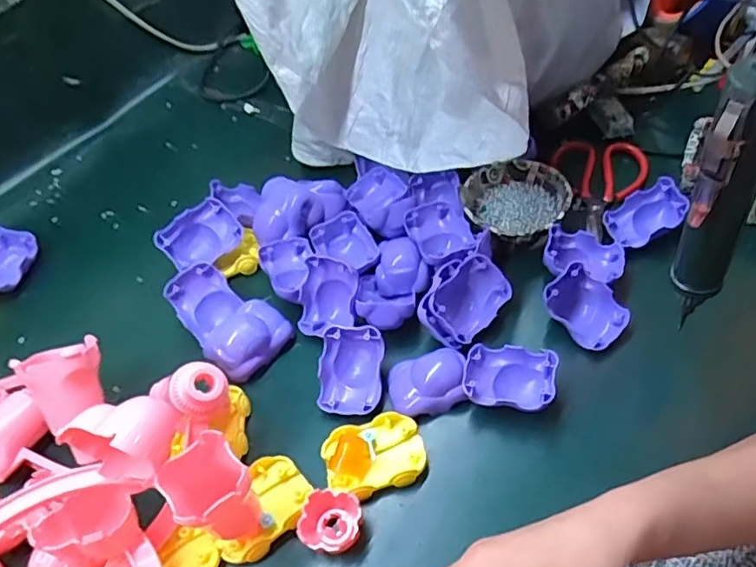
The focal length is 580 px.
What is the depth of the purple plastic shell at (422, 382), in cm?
53.3
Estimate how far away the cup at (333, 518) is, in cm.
47.1
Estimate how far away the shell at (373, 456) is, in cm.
50.1
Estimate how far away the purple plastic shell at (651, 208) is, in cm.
62.0
